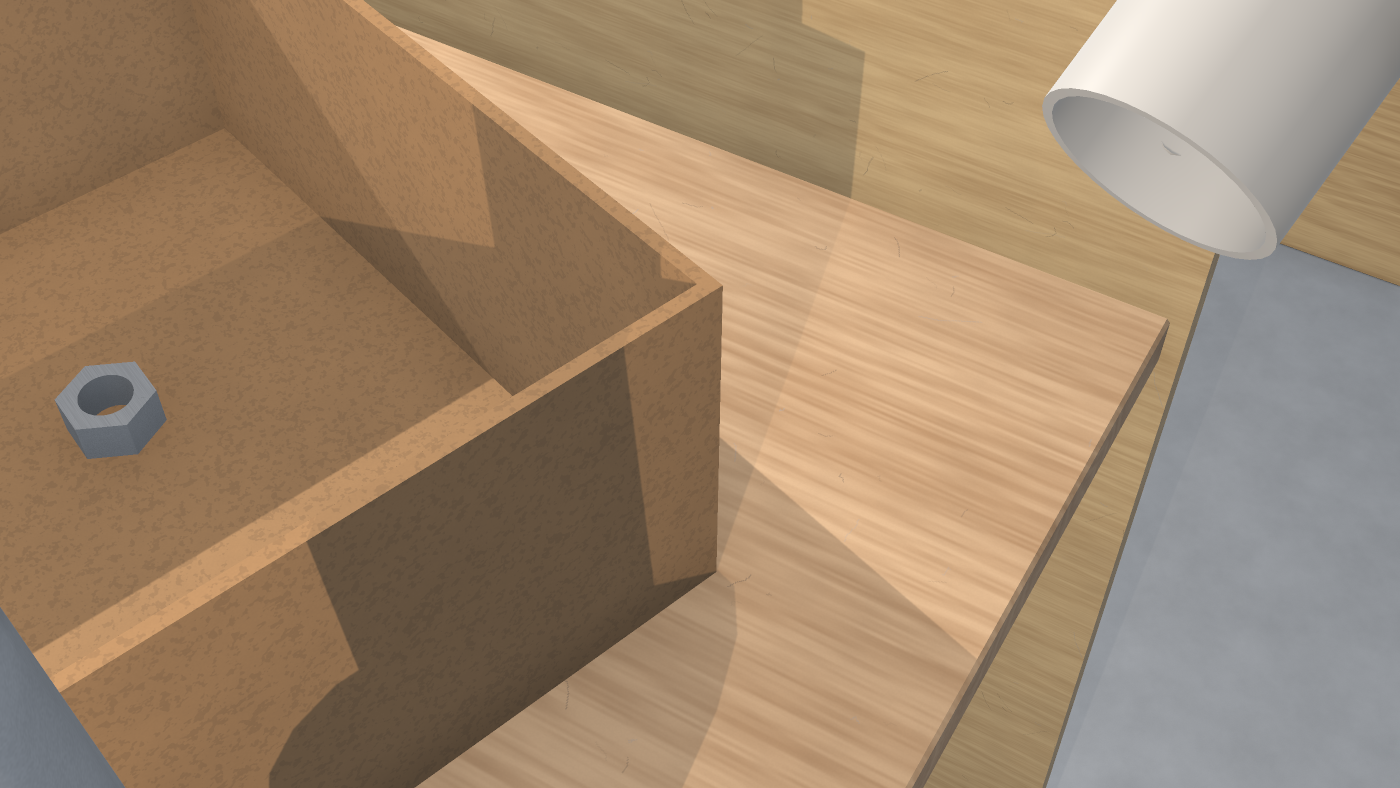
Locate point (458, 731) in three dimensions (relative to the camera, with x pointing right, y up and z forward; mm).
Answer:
(-93, -129, 636)

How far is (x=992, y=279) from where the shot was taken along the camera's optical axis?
0.828m

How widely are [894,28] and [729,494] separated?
0.769ft

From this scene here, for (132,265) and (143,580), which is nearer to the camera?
(143,580)

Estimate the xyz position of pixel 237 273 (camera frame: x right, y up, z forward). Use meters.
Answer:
(-0.229, 0.060, 0.823)

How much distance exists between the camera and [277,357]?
2.576 feet

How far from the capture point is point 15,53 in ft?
2.589

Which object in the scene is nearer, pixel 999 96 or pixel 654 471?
pixel 654 471

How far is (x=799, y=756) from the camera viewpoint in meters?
0.648

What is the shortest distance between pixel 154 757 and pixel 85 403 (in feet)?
0.916

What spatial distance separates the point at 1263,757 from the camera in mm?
1502

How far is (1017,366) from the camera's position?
78.8 centimetres

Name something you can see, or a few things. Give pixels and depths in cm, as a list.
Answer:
- nut (103,395): 75.7 cm

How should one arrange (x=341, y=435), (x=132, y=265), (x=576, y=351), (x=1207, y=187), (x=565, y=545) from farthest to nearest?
(x=132, y=265) > (x=341, y=435) > (x=576, y=351) > (x=565, y=545) > (x=1207, y=187)

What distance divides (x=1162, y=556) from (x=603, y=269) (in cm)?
115.4

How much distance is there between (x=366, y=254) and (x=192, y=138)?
14.0 centimetres

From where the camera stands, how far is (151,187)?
86.6 centimetres

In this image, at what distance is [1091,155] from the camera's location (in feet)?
1.455
